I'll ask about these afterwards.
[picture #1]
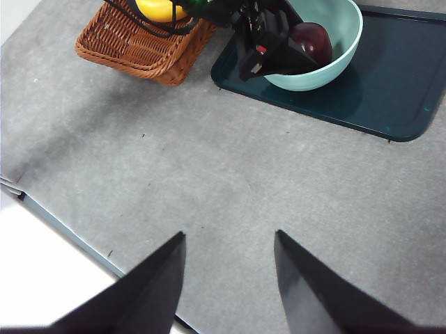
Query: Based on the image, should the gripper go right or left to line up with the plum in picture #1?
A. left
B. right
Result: B.
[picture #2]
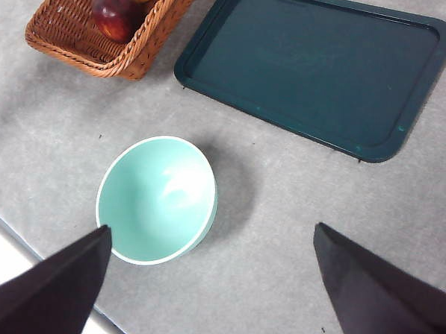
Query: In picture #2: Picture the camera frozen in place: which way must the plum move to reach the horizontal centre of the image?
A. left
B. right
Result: B.
